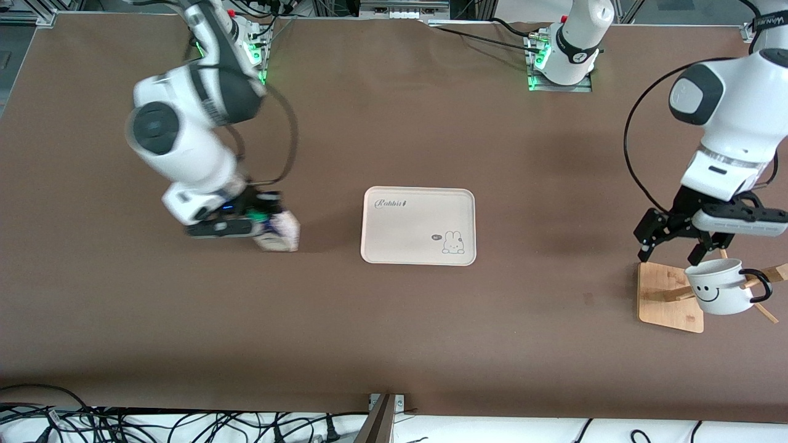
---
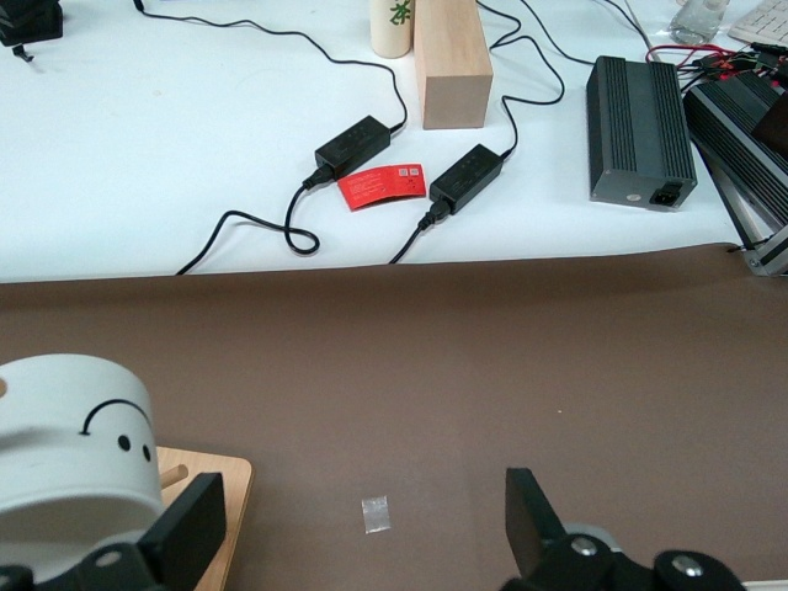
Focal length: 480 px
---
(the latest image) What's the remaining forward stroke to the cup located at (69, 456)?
I'd say 36 mm.
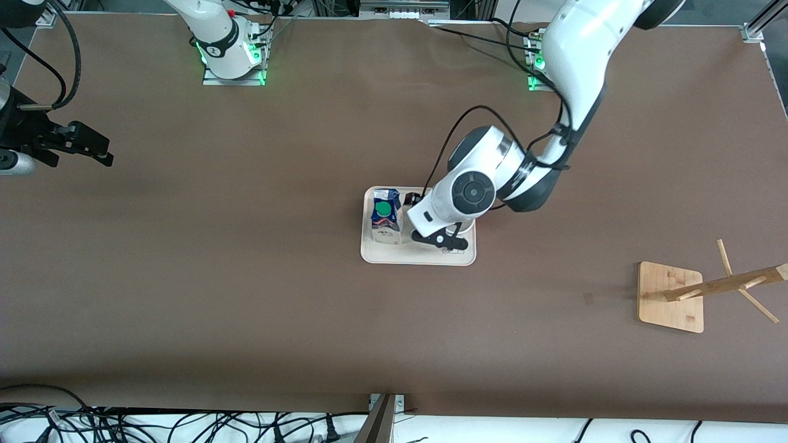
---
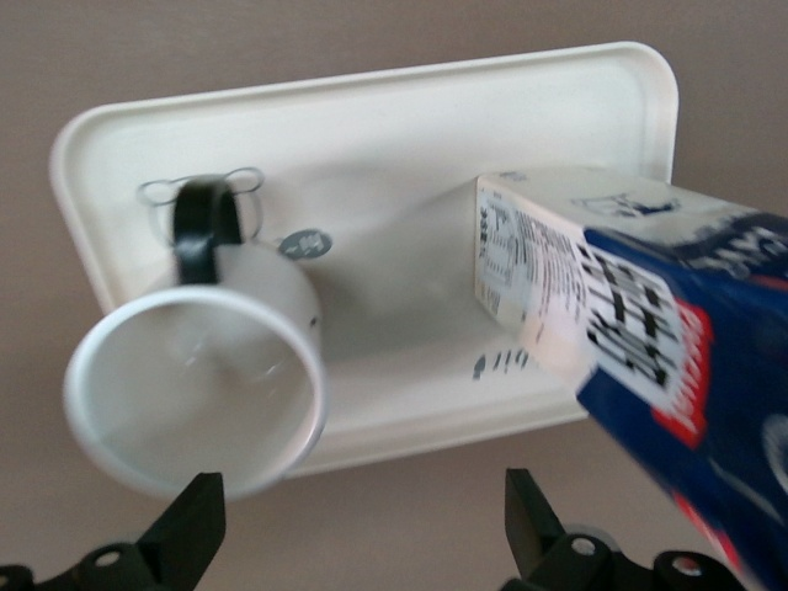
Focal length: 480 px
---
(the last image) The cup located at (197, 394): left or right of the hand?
Left, judging by the image.
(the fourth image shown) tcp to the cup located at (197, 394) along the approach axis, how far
79 mm ahead.
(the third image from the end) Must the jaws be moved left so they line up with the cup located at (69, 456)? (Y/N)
Y
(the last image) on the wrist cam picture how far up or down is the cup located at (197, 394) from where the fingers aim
The cup located at (197, 394) is 8 mm up.
